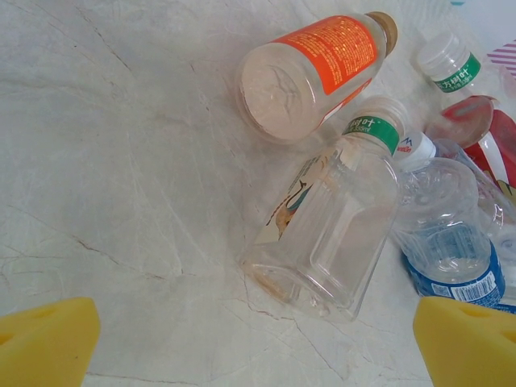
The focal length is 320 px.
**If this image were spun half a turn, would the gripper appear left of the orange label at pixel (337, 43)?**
no

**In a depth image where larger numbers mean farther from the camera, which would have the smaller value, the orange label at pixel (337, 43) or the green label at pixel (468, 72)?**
the orange label

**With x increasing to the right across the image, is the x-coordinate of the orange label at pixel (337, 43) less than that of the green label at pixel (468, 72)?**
yes

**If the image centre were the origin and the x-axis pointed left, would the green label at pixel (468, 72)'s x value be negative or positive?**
negative

